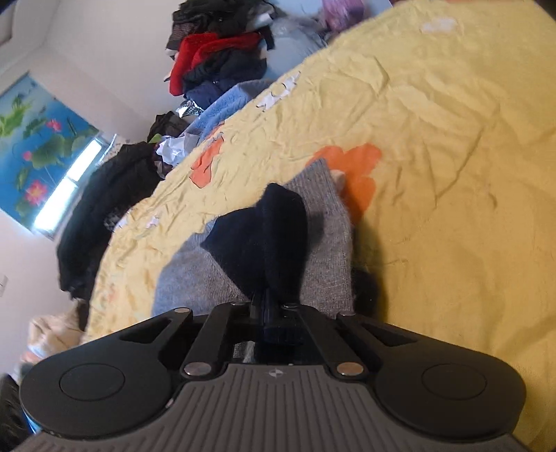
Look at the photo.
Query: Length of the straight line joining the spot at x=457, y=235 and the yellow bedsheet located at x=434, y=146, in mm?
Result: 71mm
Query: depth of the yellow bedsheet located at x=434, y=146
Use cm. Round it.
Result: 14cm
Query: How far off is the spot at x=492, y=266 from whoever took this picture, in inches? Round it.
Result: 3in
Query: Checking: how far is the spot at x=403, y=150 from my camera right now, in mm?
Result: 164mm
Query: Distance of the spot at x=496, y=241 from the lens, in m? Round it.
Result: 0.09m
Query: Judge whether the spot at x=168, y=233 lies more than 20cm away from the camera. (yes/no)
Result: yes
